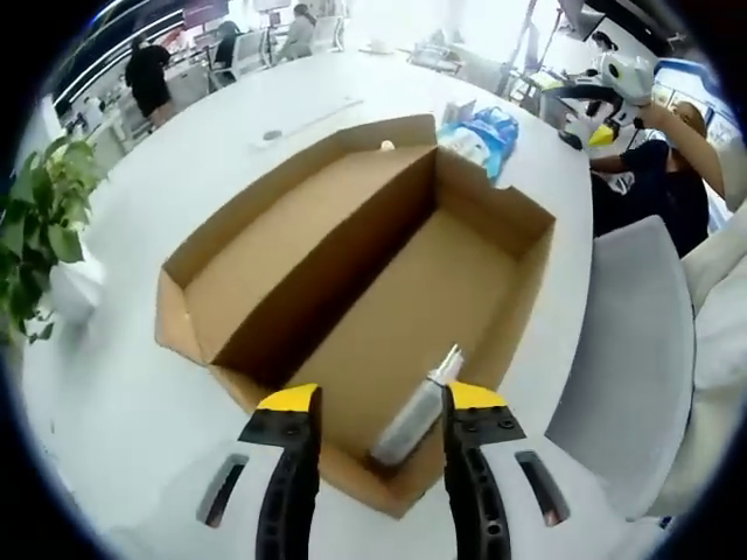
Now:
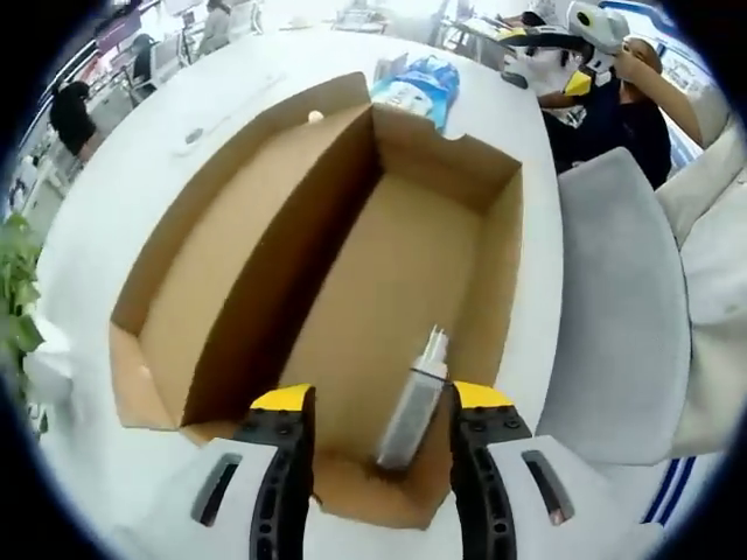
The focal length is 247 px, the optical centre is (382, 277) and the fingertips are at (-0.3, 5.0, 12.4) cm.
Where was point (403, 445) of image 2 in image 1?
[398, 443]
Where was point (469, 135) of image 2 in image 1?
[515, 188]
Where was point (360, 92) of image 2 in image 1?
[428, 133]
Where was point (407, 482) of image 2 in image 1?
[396, 478]
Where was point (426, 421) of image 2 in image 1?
[427, 425]
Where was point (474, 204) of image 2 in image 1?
[510, 249]
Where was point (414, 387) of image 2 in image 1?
[423, 395]
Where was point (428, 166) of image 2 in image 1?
[476, 209]
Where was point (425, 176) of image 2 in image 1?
[472, 218]
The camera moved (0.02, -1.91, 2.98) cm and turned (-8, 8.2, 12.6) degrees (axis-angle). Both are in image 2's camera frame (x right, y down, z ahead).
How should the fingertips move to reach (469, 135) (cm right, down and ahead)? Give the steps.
Match in image 1: (515, 188)
Lens distortion: too large to triangulate
Estimated depth ~ 18.4 cm
Right of the camera ~ 7.8 cm
Down from the camera ~ -12.6 cm
Offset = (right, down, depth) - fingertips = (7.8, -12.6, 18.4) - (-0.3, 5.0, 12.4) = (8.1, -17.6, 6.0) cm
Between the fingers? no
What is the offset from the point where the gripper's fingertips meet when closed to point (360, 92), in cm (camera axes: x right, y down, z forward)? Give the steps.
Match in image 1: (428, 133)
Lens distortion: too large to triangulate
Estimated depth ~ 18.6 cm
Right of the camera ~ -2.1 cm
Down from the camera ~ -17.6 cm
Offset = (right, down, depth) - fingertips = (-2.1, -17.6, 18.6) - (-0.3, 5.0, 12.4) = (-1.8, -22.6, 6.2) cm
Between the fingers? no
